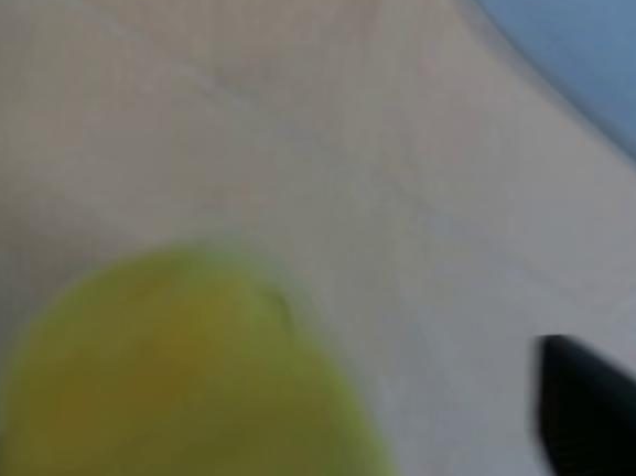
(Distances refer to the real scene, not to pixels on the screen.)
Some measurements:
The Euclidean distance from pixel (608, 407) to pixel (536, 127) measures 24.9 cm.
The Euclidean distance from pixel (508, 412) to pixel (488, 63) measures 15.8 cm.
The Euclidean distance from pixel (414, 186) to pixel (324, 26) measures 7.3 cm.
